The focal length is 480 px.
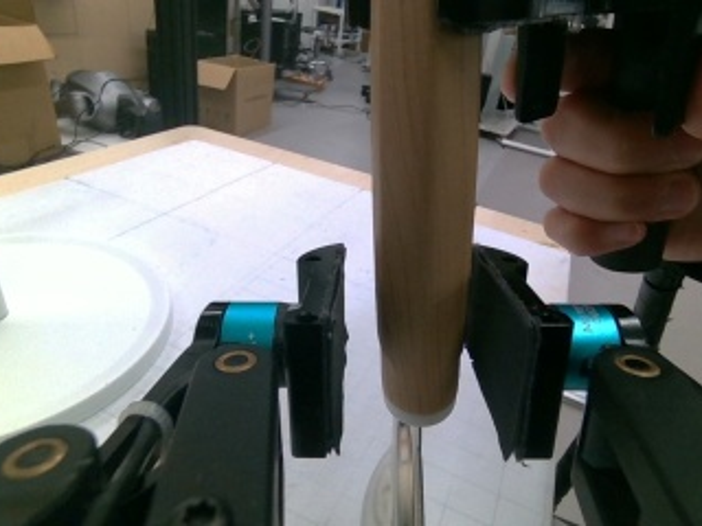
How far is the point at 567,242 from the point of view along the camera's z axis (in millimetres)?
163

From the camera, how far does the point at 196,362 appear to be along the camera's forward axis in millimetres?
70

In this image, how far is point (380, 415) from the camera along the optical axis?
0.278 meters

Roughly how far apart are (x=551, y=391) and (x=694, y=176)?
105mm

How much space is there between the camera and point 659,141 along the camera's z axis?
13.0cm

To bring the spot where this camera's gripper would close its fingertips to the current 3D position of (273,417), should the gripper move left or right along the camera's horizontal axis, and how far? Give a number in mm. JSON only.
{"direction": "left", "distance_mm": 23}

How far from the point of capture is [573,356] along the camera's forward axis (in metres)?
0.076

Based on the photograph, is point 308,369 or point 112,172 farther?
point 112,172

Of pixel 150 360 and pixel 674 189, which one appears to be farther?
pixel 150 360

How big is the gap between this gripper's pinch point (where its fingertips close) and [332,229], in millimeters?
365

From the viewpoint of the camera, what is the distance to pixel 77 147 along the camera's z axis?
205.9 centimetres

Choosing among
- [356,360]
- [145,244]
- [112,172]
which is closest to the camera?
[356,360]

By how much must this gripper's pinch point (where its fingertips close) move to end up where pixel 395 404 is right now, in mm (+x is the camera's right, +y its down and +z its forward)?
(-3, 26, -3)

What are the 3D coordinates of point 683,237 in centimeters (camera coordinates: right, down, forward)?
(11.6, -0.9, 16.3)

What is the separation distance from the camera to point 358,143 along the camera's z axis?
9.054ft

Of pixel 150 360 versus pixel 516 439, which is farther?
pixel 150 360

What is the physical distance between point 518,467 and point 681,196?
0.589ft

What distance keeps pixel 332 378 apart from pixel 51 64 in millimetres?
2924

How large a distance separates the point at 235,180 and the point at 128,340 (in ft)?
0.964

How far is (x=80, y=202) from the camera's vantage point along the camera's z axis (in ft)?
1.477

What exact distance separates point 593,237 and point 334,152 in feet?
8.144

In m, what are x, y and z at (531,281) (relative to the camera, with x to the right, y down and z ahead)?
(0.170, 0.018, 0.443)

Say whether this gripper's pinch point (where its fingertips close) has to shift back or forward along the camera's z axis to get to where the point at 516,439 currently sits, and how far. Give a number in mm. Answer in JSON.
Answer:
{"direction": "back", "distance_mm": 33}

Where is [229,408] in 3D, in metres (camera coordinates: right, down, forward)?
(-0.015, 0.018, 0.060)

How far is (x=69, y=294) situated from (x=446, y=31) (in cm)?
32.1

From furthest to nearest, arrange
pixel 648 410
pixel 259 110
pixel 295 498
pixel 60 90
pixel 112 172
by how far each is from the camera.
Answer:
pixel 259 110 → pixel 60 90 → pixel 112 172 → pixel 295 498 → pixel 648 410

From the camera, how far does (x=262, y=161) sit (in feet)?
2.012
